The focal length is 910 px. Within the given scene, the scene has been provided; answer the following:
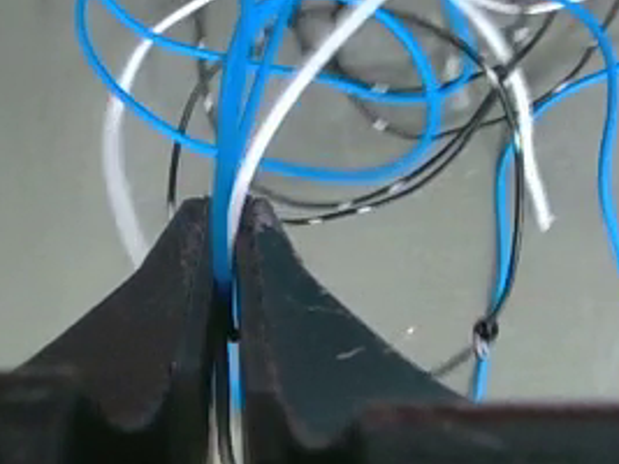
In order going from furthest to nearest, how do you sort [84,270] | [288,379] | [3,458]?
[84,270] → [288,379] → [3,458]

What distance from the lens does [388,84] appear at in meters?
0.220

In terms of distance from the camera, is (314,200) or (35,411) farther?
(314,200)

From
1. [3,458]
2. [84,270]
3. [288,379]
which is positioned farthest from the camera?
[84,270]

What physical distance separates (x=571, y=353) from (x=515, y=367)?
0.016 meters

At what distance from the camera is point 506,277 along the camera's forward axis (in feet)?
0.827

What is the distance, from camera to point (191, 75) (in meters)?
0.209

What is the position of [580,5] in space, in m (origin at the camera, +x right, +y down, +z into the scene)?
(0.065, -0.055, 0.220)

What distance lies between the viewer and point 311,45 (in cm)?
21.0

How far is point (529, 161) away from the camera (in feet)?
0.778

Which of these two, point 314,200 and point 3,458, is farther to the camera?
point 314,200

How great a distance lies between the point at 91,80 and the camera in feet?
0.670

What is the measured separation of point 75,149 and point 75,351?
135mm

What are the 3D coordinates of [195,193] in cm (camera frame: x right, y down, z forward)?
(-2.8, -1.0, 22.3)

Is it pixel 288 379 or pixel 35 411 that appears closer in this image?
pixel 35 411

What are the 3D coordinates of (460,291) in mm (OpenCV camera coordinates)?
(40, 15, 252)

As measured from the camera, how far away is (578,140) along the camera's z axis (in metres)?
0.237

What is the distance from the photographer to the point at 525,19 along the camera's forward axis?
0.717ft

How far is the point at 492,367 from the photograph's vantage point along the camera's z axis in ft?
0.873

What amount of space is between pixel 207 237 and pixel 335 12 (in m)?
0.101

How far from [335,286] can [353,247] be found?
0.040 feet

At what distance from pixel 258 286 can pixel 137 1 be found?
11.6 cm

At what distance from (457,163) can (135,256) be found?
0.277ft
